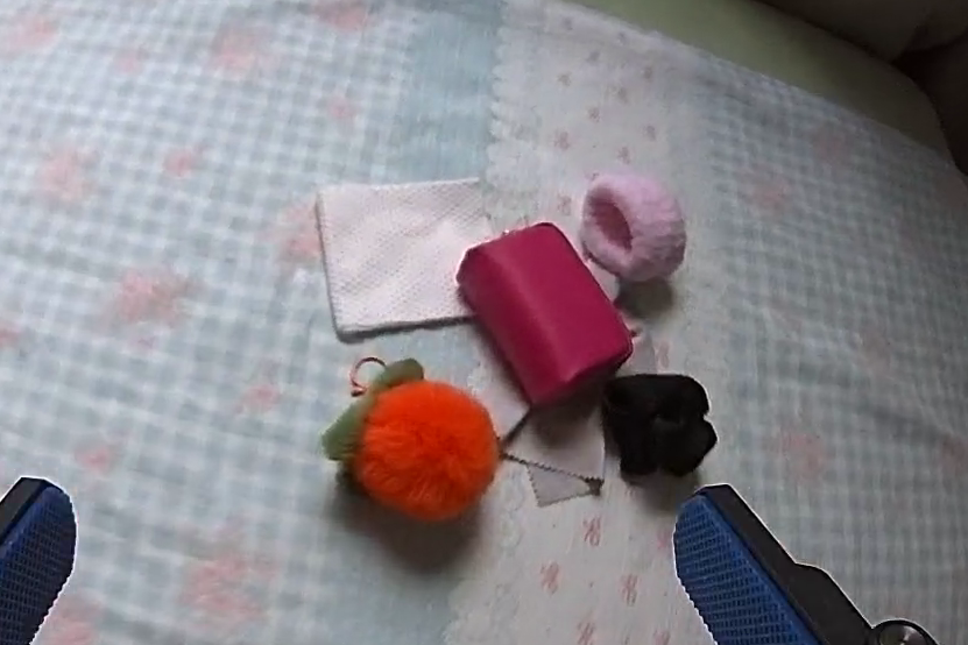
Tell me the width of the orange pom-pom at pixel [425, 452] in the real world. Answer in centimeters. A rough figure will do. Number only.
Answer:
8
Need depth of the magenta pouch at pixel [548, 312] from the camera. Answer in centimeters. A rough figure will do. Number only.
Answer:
39
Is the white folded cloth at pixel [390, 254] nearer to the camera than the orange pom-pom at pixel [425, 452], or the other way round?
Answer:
orange pom-pom
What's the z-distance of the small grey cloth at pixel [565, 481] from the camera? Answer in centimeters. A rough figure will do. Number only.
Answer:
39
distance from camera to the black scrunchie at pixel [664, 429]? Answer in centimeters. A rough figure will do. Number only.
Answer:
37
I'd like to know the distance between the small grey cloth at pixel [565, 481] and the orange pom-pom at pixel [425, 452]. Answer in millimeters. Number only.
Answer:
107
